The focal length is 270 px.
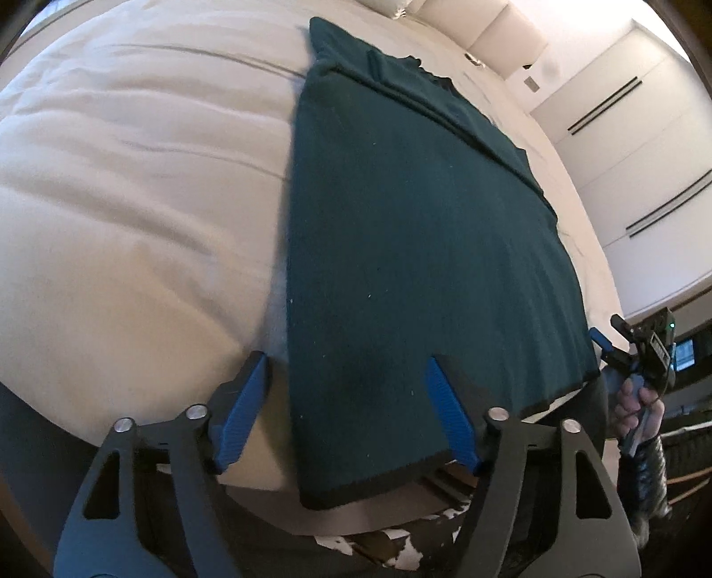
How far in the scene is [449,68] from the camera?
25.34 inches

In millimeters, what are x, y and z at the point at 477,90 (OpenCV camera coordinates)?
(437, -680, 687)

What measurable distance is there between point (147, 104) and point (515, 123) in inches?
43.72

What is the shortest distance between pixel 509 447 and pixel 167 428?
0.093m

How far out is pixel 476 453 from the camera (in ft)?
0.195

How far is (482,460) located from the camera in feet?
0.185

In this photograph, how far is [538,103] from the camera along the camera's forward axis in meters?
1.869

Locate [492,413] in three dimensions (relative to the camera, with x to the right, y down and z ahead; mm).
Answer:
(42, 37, 68)

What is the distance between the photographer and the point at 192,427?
0.060 m

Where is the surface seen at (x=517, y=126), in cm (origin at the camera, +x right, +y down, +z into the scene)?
(61.8, -59.8, 74.8)

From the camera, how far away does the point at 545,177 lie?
2.058 feet

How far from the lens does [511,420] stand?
65 millimetres

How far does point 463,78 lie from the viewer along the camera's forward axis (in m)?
0.669

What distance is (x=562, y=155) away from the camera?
174.7cm

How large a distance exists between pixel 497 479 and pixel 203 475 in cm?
6.7
